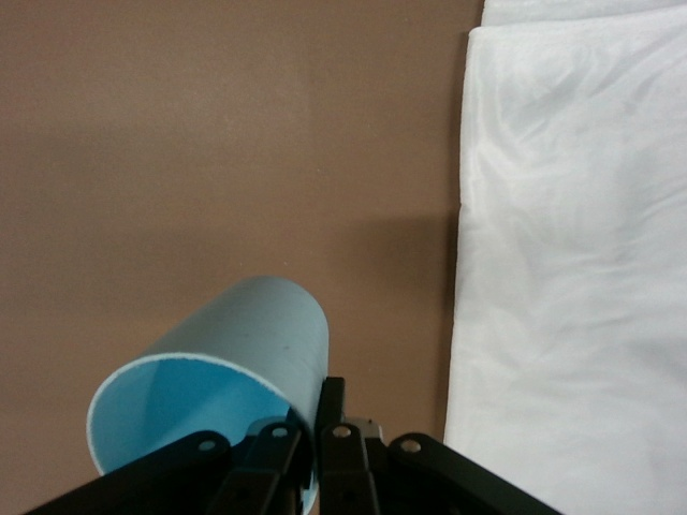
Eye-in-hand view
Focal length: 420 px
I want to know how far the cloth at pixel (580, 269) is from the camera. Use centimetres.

31.2 centimetres

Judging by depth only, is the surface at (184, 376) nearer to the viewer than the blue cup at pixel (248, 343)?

No

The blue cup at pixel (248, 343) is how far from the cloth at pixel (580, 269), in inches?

10.8 inches

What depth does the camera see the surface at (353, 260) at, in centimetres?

33.4 centimetres

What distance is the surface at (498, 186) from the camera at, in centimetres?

29.5 centimetres

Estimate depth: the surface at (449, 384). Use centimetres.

35.1 centimetres

